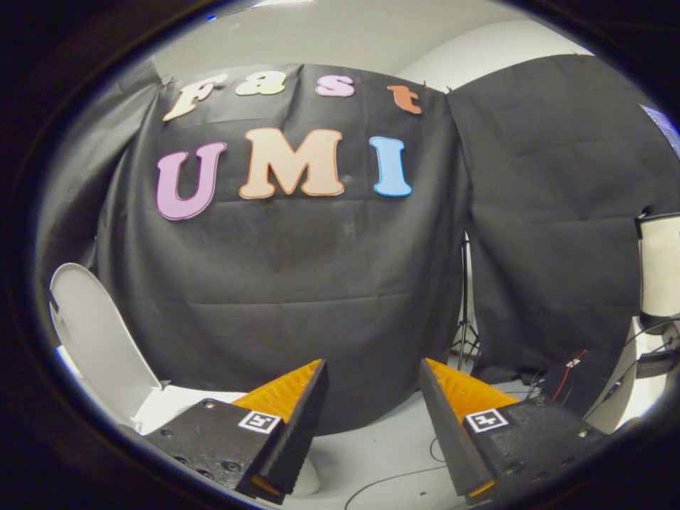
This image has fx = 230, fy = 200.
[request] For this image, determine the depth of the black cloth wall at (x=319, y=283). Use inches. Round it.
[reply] 28 inches.
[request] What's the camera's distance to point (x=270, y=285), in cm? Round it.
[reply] 66 centimeters.
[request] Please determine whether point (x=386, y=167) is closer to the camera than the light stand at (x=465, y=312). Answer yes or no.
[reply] Yes.
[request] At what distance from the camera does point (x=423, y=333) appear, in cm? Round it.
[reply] 83 centimeters.
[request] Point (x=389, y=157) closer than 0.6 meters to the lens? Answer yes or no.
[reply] No.
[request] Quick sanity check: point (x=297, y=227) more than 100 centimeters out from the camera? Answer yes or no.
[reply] No.
